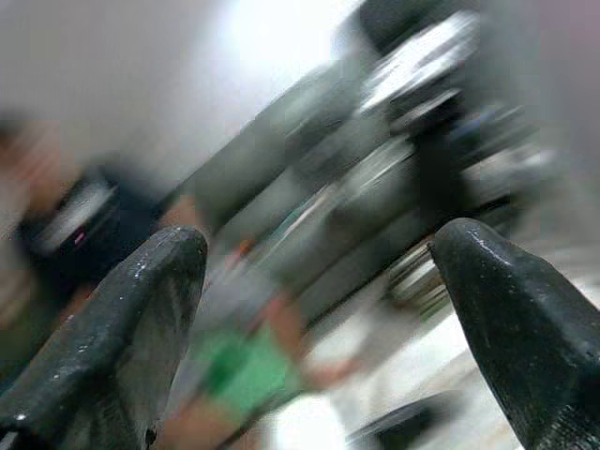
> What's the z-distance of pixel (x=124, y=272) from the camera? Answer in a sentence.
Pixel (x=124, y=272) sits about 7.3 centimetres away.
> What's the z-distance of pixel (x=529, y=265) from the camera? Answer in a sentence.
Pixel (x=529, y=265) sits about 7.1 centimetres away.
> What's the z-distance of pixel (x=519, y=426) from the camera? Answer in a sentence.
Pixel (x=519, y=426) sits about 7.1 centimetres away.
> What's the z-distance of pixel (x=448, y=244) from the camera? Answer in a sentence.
Pixel (x=448, y=244) sits about 9.7 centimetres away.
